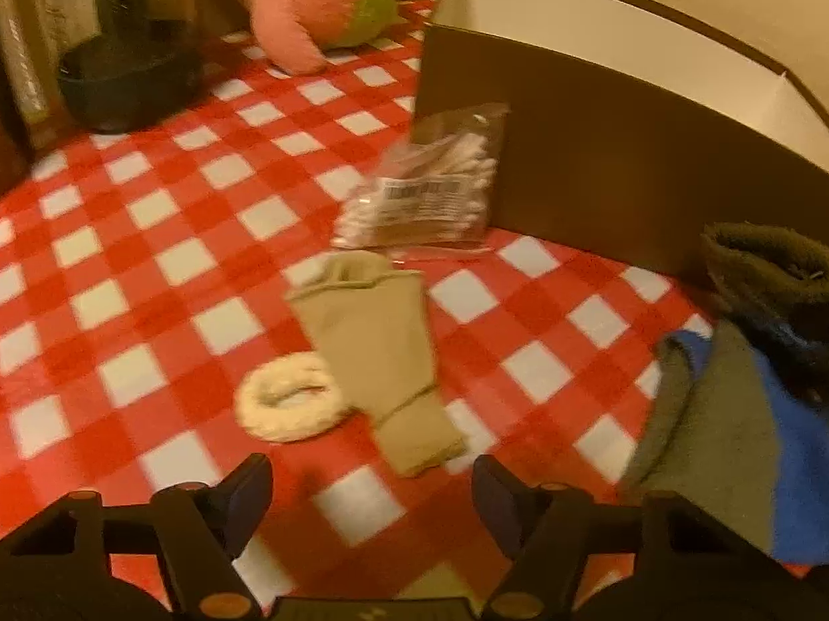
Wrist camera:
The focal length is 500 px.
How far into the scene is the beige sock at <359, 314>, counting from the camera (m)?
Approx. 0.213 meters.
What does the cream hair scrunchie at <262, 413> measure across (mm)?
Approx. 44 millimeters.
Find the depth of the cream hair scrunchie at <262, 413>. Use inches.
Approx. 7.9 inches.
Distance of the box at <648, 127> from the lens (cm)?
Approx. 20.2 centimeters.
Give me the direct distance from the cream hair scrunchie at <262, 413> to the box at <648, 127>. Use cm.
Approx. 22.6 centimeters.
